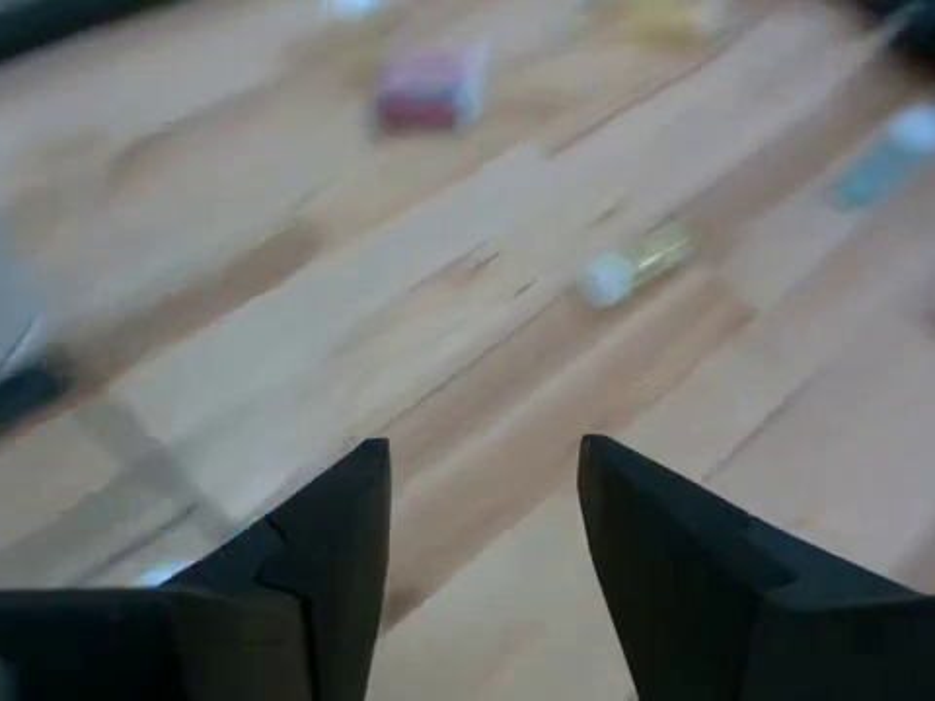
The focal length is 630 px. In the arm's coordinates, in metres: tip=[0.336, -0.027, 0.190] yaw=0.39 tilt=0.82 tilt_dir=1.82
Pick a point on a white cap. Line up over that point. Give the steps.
White cap: at (924, 127)
Spot straight below the gripper: (384, 590)
Error right in the image ≈ 0.303 m
Error up in the image ≈ 0.254 m
Image right, in the arm's axes = (cos(yaw), sin(yaw)) = (cos(0.39), sin(0.39)) = (0.925, 0.380)
Image up, in the arm's axes = (-sin(yaw), cos(yaw)) = (-0.380, 0.925)
Move = error right × image right + error up × image up = 0.303 × (0.925, 0.380) + 0.254 × (-0.380, 0.925) = (0.184, 0.350) m
Goal = tip + move = (0.336, -0.027) + (0.184, 0.350) = (0.520, 0.323) m
Length of the move = √(0.184² + 0.350²) = 0.395 m
Lined up before moving (within 0.02 m)? 0.395 ≥ 0.02, so no
